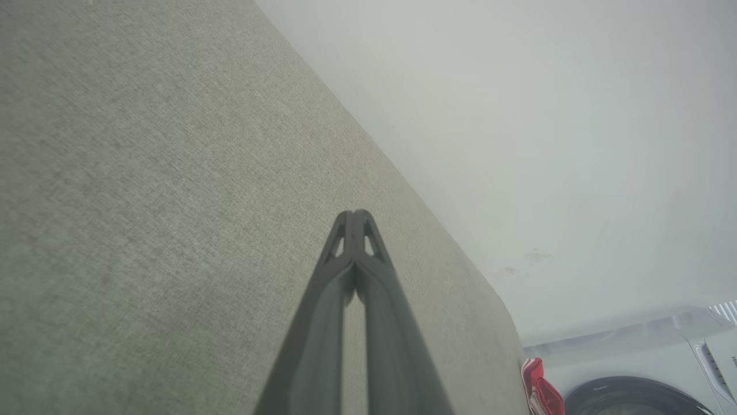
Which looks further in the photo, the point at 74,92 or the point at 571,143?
the point at 571,143

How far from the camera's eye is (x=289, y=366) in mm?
55

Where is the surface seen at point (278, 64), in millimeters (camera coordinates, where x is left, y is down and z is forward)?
(103, -151, 318)

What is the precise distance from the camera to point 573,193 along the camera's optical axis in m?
0.708

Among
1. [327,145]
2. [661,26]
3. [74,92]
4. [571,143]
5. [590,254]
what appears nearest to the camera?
[74,92]

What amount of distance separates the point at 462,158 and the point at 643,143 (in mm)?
396

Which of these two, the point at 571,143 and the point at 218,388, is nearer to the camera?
the point at 218,388

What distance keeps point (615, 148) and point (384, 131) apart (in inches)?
20.77

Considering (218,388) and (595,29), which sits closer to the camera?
(218,388)

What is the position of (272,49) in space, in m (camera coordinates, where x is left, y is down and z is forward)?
(0.112, -0.172, 0.323)

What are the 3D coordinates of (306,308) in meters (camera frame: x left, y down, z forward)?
(0.015, 0.026, 0.067)

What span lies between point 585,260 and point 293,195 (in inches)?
37.59

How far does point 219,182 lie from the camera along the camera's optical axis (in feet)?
0.624

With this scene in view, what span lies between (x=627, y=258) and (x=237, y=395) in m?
1.067

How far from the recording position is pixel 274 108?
0.274 meters

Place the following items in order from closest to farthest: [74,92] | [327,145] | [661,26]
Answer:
1. [74,92]
2. [327,145]
3. [661,26]

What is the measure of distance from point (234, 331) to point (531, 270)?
959mm

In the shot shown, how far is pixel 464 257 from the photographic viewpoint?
1.753 feet

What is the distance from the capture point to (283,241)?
0.212 meters

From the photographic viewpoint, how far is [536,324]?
3.509 feet

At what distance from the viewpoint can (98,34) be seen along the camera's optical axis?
16.6cm

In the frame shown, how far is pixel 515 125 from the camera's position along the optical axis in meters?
0.627

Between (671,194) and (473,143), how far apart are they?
52.3 cm
